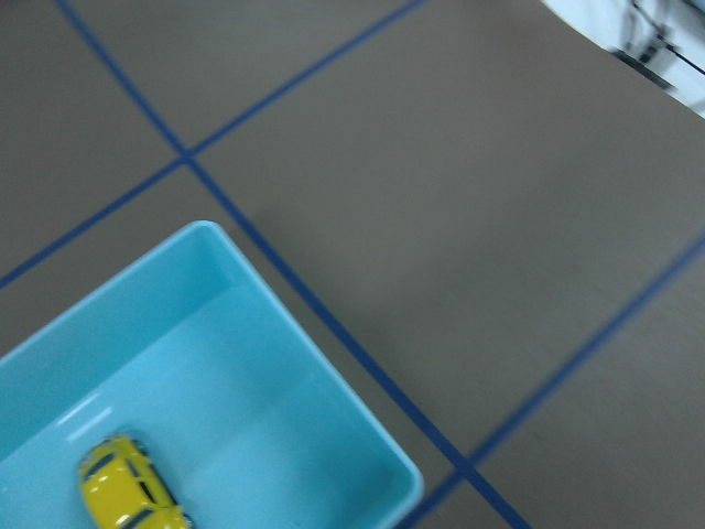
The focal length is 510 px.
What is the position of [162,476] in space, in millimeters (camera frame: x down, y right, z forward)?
(167, -148, 396)

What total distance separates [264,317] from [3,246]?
26.9 cm

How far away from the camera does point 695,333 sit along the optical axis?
1.363ft

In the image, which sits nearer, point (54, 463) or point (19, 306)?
point (54, 463)

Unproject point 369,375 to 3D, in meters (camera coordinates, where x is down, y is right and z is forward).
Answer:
(0.093, 0.014, 0.418)

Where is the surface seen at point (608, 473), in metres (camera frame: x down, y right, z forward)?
(0.159, 0.193, 0.381)

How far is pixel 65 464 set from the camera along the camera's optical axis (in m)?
0.404

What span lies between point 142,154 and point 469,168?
1.068 feet

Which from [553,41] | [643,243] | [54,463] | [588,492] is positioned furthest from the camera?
[553,41]

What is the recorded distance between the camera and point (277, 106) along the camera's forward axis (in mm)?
526

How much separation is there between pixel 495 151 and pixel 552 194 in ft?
0.223

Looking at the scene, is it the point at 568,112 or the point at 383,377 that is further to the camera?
the point at 568,112

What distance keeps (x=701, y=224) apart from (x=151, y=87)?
55.6 cm

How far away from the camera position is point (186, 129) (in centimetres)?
52.1

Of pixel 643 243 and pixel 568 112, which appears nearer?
pixel 643 243

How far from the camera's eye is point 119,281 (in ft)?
1.160

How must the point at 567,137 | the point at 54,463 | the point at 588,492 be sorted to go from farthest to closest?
the point at 567,137 > the point at 54,463 > the point at 588,492

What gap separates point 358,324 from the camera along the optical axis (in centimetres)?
43.4

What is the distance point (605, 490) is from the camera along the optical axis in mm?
377

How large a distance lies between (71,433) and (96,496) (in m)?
0.067

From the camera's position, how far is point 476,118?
506mm

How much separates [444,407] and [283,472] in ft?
0.444

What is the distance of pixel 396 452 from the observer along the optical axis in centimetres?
32.4
